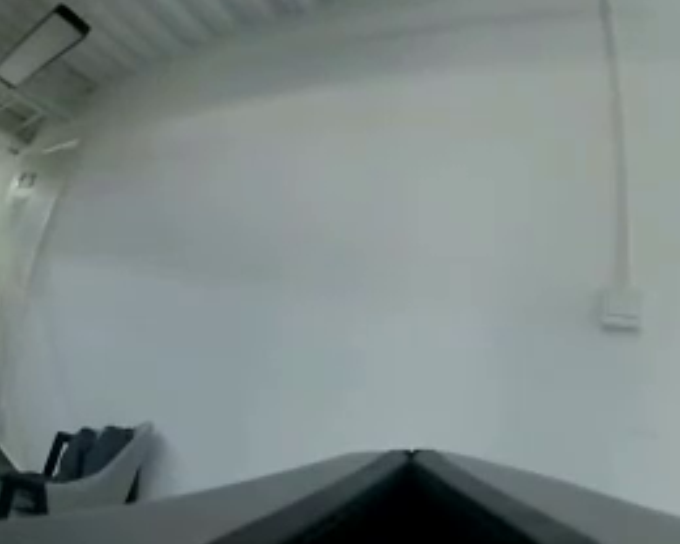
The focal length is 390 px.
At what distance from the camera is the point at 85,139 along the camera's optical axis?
232.2 cm

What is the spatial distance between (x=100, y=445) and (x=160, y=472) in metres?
0.217

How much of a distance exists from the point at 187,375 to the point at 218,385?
15.3cm

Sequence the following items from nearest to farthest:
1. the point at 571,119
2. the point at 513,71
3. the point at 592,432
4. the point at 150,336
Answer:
1. the point at 592,432
2. the point at 571,119
3. the point at 513,71
4. the point at 150,336

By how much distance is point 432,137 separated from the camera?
1.052 meters

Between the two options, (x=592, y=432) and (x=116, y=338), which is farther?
(x=116, y=338)

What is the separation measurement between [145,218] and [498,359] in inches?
59.21

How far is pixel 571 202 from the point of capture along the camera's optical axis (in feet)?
2.667

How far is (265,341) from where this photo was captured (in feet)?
3.737

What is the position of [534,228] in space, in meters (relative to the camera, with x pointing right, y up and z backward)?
(0.454, 0.102, -0.842)

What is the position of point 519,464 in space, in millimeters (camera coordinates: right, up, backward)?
(362, -412, -724)

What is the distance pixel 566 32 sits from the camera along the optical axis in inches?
36.82

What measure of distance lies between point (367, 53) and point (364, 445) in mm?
1254

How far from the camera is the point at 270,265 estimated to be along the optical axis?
3.963ft

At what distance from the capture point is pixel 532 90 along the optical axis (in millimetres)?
941

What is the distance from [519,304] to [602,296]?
18.7cm

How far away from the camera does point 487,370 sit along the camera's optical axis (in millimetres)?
814

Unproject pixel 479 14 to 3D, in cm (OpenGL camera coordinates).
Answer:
(43.8, 86.9, -111.0)

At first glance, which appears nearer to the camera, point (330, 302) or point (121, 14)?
point (330, 302)

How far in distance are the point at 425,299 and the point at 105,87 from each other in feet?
9.055

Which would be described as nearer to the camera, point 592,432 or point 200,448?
point 592,432

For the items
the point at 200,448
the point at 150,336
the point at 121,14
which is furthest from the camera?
the point at 121,14

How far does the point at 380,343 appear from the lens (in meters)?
0.959
